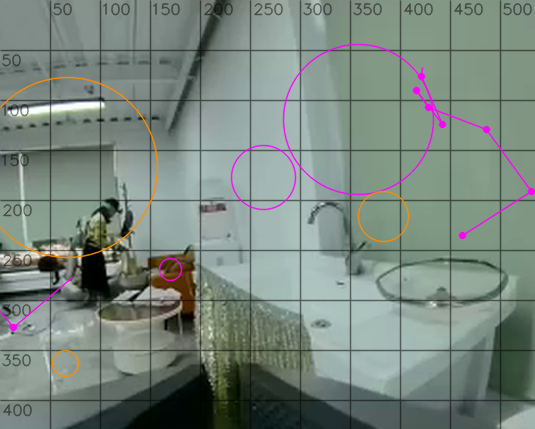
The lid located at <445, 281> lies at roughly 0.8 m from the camera.
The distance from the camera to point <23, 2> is 1.6 m.
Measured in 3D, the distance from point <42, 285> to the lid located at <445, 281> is 4.8 m.
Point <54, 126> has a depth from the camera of 3.9 m.
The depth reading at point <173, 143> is 4.7 m.
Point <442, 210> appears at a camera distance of 0.9 m.
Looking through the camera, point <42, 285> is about 3.5 m away.
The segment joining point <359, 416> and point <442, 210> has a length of 1.0 m.
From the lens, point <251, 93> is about 1.9 m away.
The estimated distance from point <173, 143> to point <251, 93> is 3.2 m.
